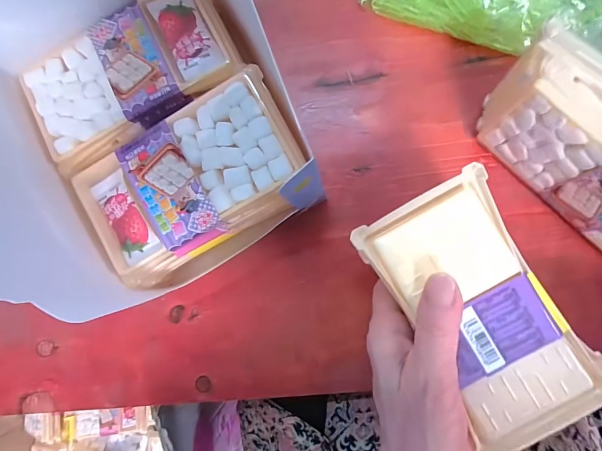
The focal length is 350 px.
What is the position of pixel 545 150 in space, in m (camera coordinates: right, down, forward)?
(0.146, -0.045, 0.205)

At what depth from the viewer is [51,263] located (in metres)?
0.18

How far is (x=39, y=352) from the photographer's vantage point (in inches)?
11.06

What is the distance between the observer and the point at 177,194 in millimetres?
201

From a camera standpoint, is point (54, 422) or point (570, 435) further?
point (54, 422)

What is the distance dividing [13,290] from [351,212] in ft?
0.65

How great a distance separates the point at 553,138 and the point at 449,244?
3.37 inches

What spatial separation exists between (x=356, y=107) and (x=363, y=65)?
0.109ft

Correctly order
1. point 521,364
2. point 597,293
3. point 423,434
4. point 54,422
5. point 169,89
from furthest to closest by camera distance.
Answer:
point 54,422
point 597,293
point 169,89
point 521,364
point 423,434

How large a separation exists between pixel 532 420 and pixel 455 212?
0.367 feet

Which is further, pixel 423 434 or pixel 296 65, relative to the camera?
pixel 296 65

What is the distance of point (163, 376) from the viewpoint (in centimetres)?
27.1

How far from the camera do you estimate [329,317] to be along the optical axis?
0.26 m

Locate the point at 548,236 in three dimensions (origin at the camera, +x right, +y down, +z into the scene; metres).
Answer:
(0.173, 0.007, 0.241)

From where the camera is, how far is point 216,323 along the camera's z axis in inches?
10.49

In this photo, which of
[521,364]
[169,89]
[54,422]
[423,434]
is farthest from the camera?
[54,422]

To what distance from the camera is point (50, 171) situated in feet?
0.72

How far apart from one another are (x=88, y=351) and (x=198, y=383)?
9.5 cm

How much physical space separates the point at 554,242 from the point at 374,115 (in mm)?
156

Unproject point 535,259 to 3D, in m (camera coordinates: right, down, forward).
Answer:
(0.166, 0.024, 0.244)

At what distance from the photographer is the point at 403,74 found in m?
0.26

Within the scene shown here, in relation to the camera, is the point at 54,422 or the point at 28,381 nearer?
the point at 28,381

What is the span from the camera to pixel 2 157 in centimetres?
19.6
